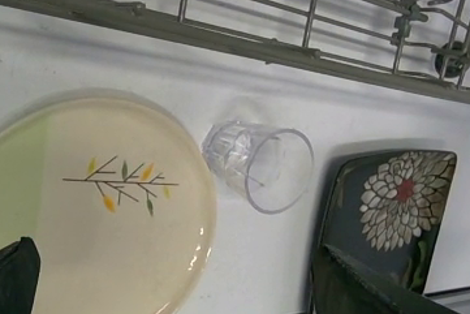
Where would you grab the cream plate located at 100,179, its right or left side, to pull it in toward the middle of the image?
(a) right
(b) left
(a)

Measured horizontally, which side edge of the photo is a longer distance from the cream plate located at 100,179: left or right?
(a) right
(b) left
(a)

